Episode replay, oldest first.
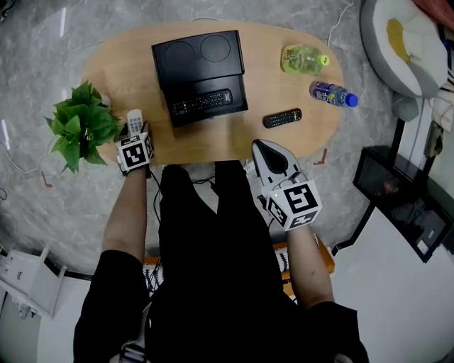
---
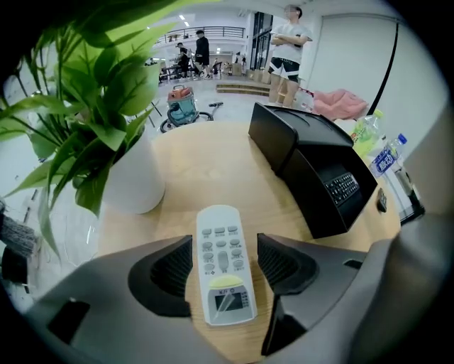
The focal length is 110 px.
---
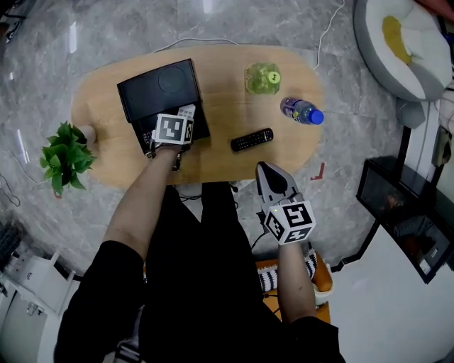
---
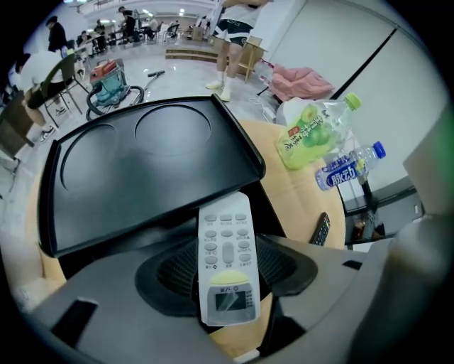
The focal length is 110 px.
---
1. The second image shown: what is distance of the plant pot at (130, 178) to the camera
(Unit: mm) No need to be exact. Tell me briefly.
Close to 86 mm.
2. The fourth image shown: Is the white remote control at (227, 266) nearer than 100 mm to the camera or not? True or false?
true
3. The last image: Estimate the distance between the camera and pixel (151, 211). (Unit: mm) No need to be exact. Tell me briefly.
71 mm or so.
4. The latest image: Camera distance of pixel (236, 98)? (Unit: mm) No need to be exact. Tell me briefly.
Looks like 1179 mm.
